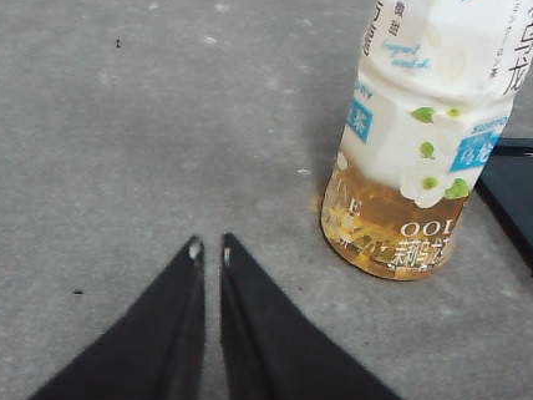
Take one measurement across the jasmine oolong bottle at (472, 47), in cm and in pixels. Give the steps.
True size ≈ 5.9 cm
Edges: (370, 20), (531, 63)
Size in the image = sqrt((531 - 370)^2 + (63 - 20)^2) = 167 px
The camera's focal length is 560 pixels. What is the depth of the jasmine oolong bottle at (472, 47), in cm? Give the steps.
Depth = focal length * true size / size in the image = 560 * 5.9 / 167 = 19.8 cm
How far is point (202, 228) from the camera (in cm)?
29.2
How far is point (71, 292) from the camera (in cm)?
25.4
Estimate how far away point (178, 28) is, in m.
0.492
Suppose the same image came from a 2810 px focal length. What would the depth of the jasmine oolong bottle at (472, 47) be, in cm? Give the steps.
Depth = focal length * true size / size in the image = 2810 * 5.9 / 167 = 99.3 cm
